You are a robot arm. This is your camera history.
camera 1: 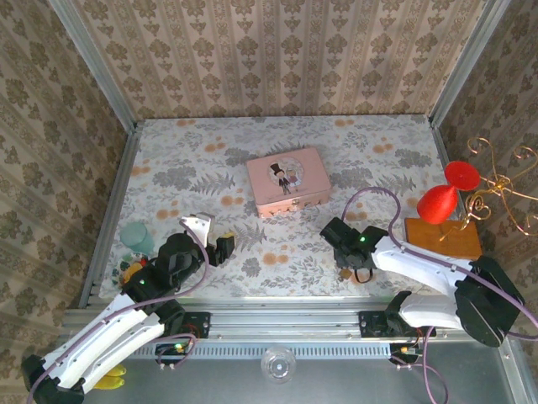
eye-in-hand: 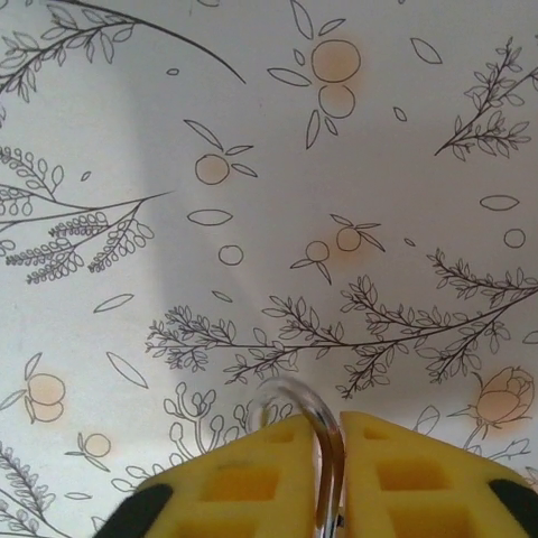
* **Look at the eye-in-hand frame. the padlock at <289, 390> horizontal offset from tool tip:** Left 1.0 centimetres.
